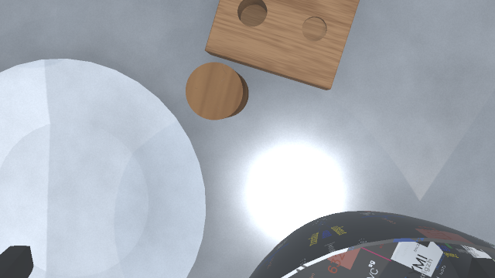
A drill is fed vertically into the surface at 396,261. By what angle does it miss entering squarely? approx. 0°
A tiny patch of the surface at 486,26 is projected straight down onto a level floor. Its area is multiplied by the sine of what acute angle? approx. 90°
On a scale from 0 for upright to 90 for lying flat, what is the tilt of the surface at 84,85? approx. 75°
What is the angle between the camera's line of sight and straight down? approx. 6°
